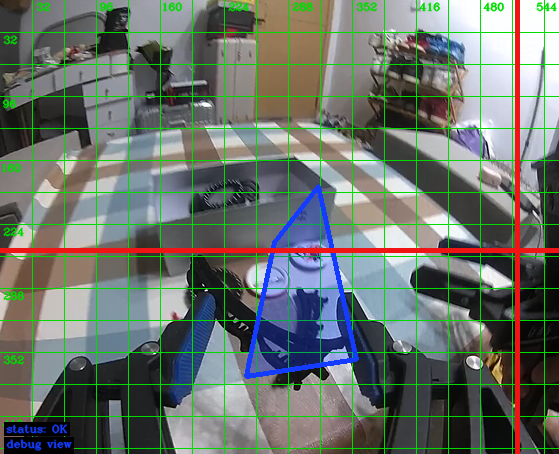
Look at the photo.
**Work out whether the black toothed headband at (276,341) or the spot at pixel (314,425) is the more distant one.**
The spot at pixel (314,425)

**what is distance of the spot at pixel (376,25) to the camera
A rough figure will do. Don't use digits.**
One hundred fifty-seven centimetres

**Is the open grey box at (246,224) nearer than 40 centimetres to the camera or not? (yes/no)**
Yes

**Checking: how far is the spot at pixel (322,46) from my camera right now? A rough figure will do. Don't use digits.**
Two hundred seven centimetres

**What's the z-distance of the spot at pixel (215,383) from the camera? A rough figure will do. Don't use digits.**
Sixteen centimetres

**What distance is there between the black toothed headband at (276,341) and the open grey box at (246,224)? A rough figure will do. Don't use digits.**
Fourteen centimetres

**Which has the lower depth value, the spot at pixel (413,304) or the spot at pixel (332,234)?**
The spot at pixel (413,304)

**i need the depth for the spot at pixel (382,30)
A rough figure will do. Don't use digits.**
One hundred fifty-four centimetres

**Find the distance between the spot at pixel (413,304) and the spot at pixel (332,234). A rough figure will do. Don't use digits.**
Thirteen centimetres

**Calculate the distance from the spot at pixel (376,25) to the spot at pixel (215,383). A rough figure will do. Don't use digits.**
Two hundred forty-four centimetres

